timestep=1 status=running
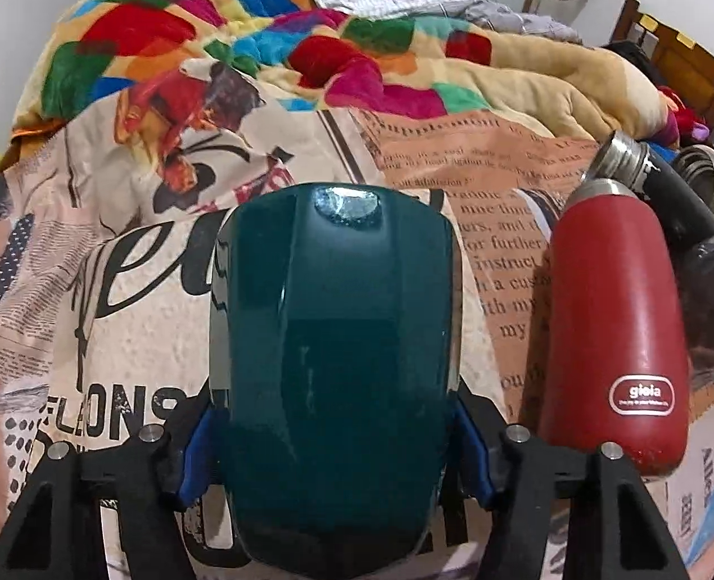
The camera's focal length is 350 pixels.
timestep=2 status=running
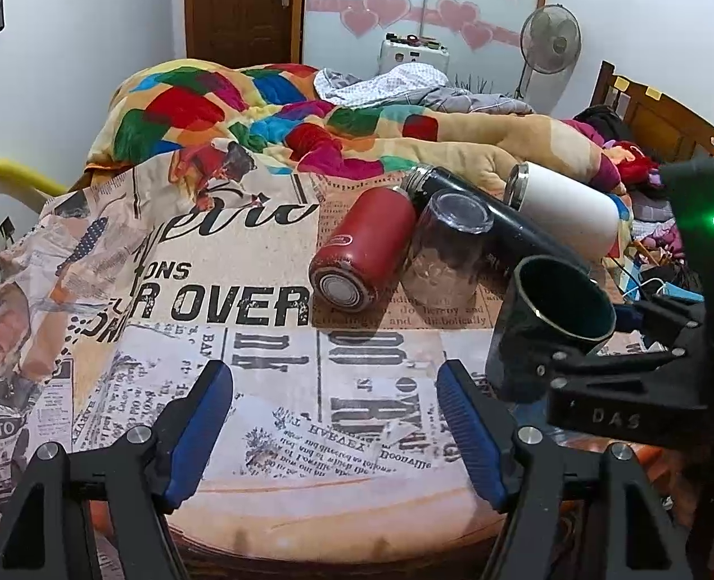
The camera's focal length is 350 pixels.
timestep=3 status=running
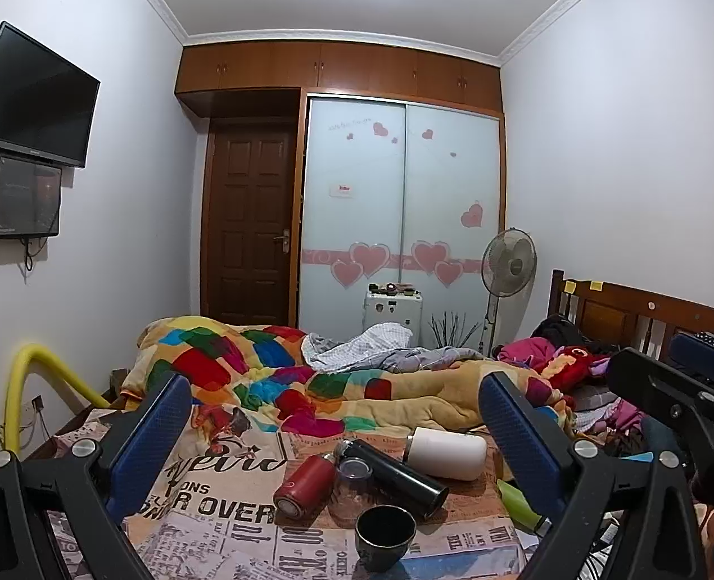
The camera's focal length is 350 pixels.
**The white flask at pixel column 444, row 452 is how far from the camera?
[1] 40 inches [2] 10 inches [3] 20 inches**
[3] 20 inches

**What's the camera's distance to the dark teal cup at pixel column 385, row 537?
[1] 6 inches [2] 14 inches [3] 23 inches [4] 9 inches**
[2] 14 inches

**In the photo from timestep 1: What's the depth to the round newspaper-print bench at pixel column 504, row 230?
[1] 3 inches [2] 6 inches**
[2] 6 inches

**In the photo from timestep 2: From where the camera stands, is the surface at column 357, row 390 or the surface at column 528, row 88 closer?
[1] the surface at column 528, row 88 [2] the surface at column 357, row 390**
[2] the surface at column 357, row 390

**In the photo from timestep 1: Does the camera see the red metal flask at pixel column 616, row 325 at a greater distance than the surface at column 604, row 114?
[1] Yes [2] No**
[2] No

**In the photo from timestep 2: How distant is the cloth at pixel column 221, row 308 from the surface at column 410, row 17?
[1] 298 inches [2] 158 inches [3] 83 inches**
[3] 83 inches

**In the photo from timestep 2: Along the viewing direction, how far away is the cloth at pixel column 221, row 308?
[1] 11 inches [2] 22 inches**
[1] 11 inches

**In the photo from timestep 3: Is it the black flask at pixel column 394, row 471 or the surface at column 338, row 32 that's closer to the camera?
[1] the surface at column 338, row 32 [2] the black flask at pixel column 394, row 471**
[2] the black flask at pixel column 394, row 471

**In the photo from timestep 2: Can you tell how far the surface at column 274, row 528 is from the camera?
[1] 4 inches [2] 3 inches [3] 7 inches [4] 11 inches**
[3] 7 inches

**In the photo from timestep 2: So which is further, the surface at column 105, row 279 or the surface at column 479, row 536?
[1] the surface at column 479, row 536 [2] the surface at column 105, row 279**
[2] the surface at column 105, row 279

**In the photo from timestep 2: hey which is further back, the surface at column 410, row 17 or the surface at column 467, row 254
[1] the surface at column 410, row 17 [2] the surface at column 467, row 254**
[1] the surface at column 410, row 17

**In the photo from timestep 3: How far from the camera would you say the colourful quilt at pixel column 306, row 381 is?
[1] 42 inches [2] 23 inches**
[1] 42 inches

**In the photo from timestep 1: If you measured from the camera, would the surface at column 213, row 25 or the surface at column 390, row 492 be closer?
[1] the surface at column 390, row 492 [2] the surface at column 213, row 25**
[1] the surface at column 390, row 492

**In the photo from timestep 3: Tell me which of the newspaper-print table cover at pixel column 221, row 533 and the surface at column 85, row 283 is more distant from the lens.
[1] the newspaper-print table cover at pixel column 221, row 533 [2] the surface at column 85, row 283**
[2] the surface at column 85, row 283

